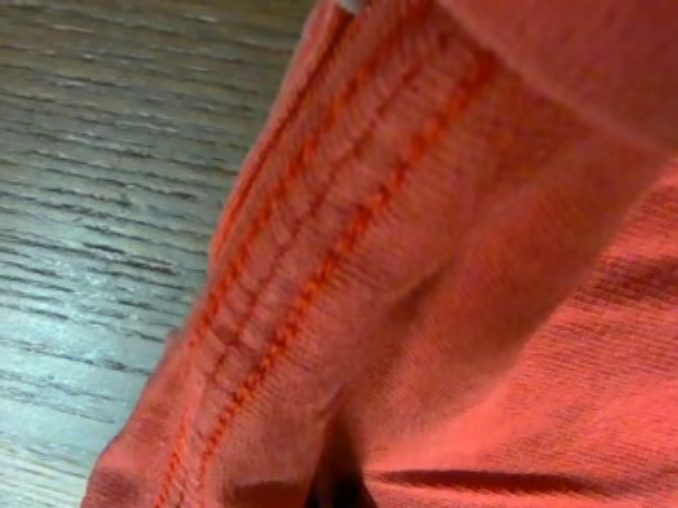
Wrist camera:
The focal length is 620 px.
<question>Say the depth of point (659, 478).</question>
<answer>8.2 centimetres, roughly.</answer>
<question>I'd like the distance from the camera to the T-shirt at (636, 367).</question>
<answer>Somewhere near 7.5 centimetres.</answer>
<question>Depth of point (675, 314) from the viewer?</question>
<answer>It's 7.2 centimetres away.</answer>
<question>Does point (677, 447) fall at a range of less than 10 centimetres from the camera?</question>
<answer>yes</answer>
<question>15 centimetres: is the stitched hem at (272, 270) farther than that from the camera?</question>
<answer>no</answer>
